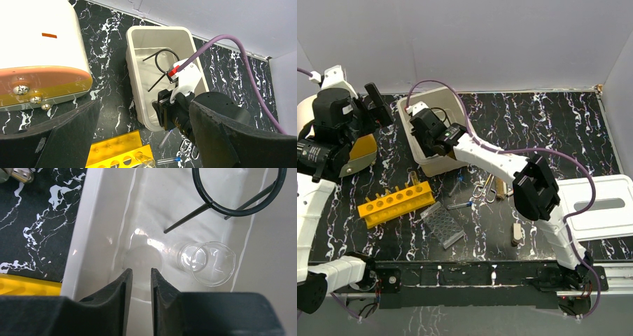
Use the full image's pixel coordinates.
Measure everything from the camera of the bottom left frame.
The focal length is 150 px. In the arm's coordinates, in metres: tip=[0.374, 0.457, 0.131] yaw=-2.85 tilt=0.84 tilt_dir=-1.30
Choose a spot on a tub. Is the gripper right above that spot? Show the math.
Tub: at (87, 220)
Where the gripper would land: (142, 262)
Gap right in the picture ≈ -0.035 m
Gap up in the picture ≈ 0.042 m
Picture right, in the arm's axes = (cos(yaw), sin(yaw)) = (cos(-2.85), sin(-2.85)) = (-0.958, -0.287)
Picture up, in the arm's axes = (-sin(yaw), cos(yaw)) = (0.287, -0.958)
Move = gap right * picture right + gap up * picture up = -0.035 * (-0.958, -0.287) + 0.042 * (0.287, -0.958) = (0.046, -0.030) m
New position = tip + move = (0.374, 0.457) + (0.046, -0.030) = (0.420, 0.427) m
Distance to move = sqrt(0.046^2 + (-0.030)^2) = 0.055 m
Lined up (within 0.02 m)? 0.055 >= 0.02, so no
